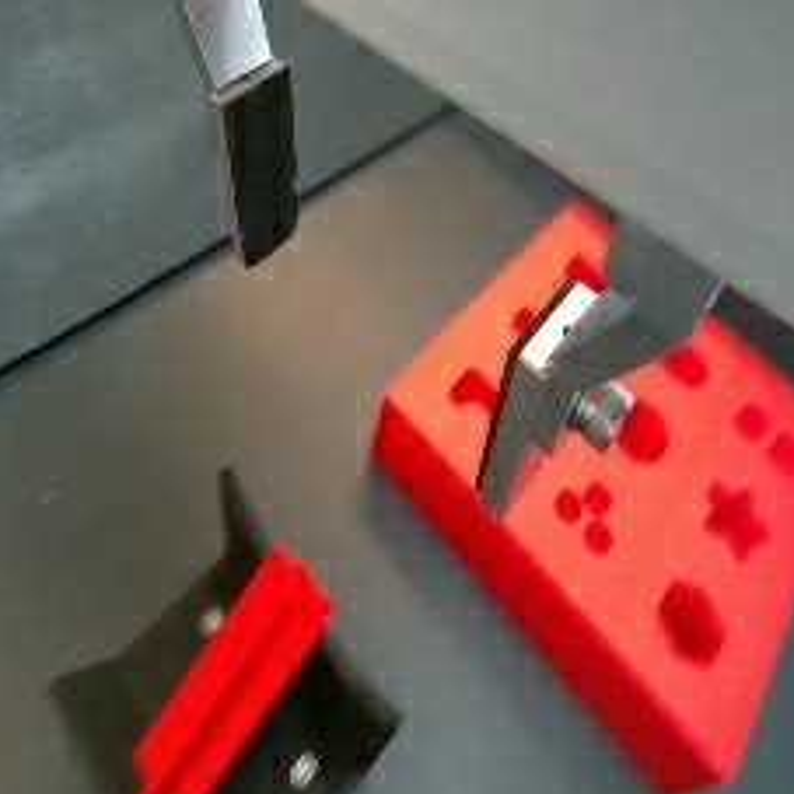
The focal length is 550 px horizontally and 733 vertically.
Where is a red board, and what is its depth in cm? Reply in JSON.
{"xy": [659, 575], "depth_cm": 30.1}
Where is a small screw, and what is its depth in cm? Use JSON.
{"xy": [306, 771], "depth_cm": 26.8}
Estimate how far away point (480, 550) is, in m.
0.326
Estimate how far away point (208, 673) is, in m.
0.241
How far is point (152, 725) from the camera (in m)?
0.272
